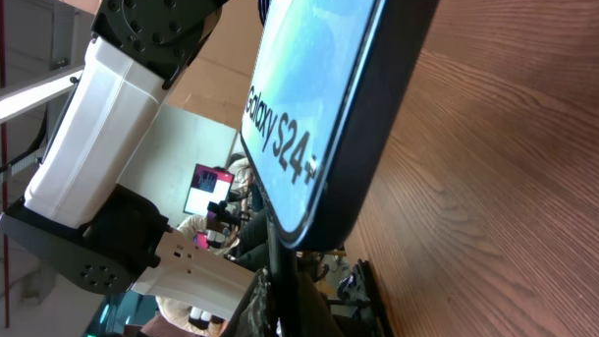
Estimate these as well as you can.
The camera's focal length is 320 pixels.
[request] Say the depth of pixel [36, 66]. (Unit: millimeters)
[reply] The camera is separated from pixel [36, 66] by 2898 mm.
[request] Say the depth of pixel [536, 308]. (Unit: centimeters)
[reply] Relative to the camera, pixel [536, 308] sits at a depth of 29.2 cm.
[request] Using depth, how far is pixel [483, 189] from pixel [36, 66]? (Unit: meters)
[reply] distance from pixel [483, 189] to pixel [36, 66] is roughly 3.805 m
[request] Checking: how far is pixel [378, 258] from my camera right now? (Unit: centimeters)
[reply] Along the camera's viewing axis, pixel [378, 258] is 55.9 cm out.
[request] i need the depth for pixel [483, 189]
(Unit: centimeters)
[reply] Pixel [483, 189] sits 39.0 cm from the camera.
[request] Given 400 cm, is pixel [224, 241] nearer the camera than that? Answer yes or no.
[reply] yes
